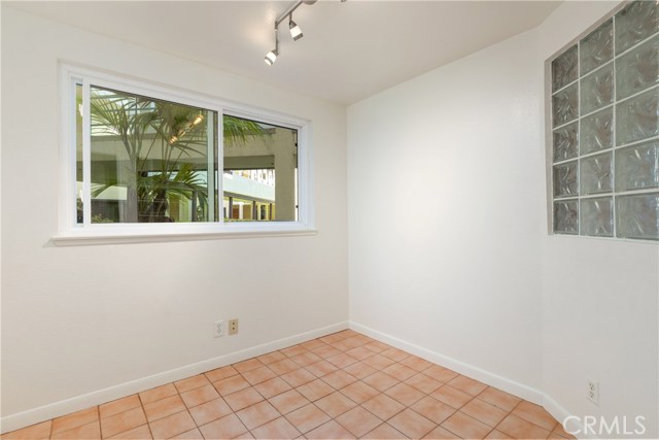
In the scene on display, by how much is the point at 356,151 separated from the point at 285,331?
6.14ft

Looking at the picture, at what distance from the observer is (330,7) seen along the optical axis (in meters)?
1.81

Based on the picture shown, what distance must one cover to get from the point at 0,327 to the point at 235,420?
138 centimetres

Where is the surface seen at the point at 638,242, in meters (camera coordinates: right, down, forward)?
(1.30, 0.10, 1.35)

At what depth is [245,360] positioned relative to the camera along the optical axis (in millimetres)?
2648

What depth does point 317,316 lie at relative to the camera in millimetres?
3148

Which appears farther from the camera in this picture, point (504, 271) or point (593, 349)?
point (504, 271)

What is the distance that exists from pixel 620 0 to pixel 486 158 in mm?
1002

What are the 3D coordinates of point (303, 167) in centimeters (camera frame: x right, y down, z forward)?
(-26, -52, 319)

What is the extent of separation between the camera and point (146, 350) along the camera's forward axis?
7.23 ft

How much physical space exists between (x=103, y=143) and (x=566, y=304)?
3020mm

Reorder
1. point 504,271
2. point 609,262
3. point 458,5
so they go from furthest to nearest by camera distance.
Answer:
point 504,271
point 458,5
point 609,262

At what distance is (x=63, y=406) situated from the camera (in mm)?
1908

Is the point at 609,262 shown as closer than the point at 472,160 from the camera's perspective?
Yes

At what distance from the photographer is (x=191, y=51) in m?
2.25

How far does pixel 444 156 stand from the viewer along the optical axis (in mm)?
2521

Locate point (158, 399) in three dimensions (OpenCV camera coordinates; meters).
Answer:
(-1.11, 1.16, 2.09)

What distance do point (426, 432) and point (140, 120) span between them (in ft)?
8.96

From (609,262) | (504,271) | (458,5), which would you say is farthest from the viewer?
(504,271)

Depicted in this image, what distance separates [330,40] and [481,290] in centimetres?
201

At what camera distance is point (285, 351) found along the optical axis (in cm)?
283

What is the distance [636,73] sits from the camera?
1404 millimetres

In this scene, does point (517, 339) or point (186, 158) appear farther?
point (186, 158)
